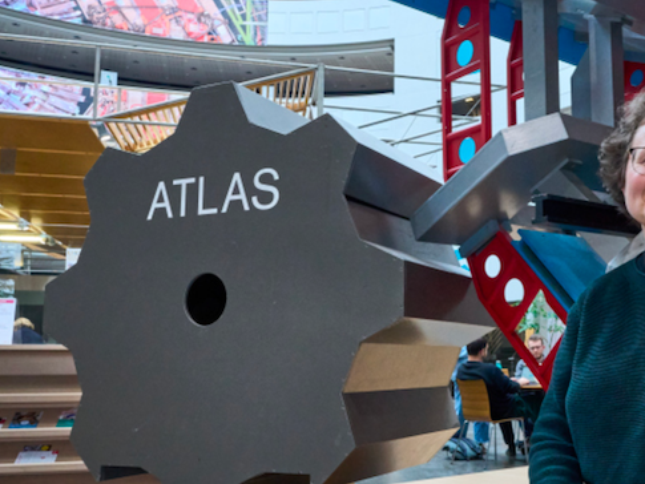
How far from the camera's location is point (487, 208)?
1.91m

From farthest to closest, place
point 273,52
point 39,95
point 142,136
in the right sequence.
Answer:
point 273,52
point 39,95
point 142,136

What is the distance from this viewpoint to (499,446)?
10.4m

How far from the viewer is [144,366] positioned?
218cm

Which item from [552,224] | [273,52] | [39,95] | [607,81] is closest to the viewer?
[552,224]

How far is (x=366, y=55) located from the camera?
2208 centimetres

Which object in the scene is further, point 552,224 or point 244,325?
point 244,325

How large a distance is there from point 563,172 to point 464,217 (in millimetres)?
278

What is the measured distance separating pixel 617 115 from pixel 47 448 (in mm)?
5027

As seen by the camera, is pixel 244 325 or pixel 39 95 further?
pixel 39 95

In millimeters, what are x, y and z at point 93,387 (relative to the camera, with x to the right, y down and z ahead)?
(-545, 367, 2275)

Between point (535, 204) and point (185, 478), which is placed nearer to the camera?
point (535, 204)

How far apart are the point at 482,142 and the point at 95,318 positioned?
1068 mm

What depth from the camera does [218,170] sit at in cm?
214

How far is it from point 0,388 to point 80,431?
412 cm

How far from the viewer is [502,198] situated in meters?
1.89

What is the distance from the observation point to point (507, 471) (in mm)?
2843

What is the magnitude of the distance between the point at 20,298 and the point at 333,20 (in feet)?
35.1

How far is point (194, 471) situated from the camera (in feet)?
6.80

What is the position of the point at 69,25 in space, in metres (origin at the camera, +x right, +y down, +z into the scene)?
(-5.57, -4.97, 21.44)

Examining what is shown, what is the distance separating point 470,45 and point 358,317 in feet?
2.55

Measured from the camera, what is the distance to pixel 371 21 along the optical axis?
2127 centimetres

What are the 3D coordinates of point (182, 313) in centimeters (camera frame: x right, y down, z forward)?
(-31, 17, 213)
